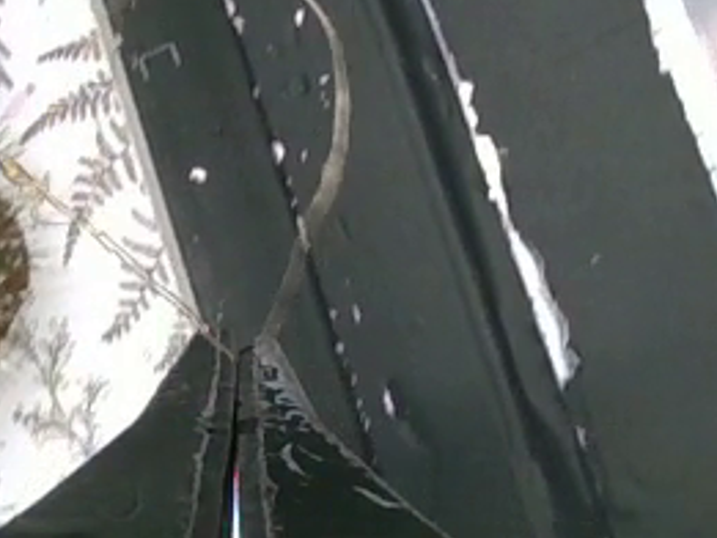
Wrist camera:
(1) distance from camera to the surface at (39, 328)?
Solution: 13.5 inches
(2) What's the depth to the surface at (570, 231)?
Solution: 12.7 inches
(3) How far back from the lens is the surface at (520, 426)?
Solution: 12.8 inches
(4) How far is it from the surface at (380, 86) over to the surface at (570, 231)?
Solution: 2.8 inches
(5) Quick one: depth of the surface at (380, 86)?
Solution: 13.1 inches
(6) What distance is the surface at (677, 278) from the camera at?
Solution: 12.6 inches
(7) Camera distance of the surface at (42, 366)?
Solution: 13.5 inches
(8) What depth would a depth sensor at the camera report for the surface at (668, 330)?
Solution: 12.6 inches
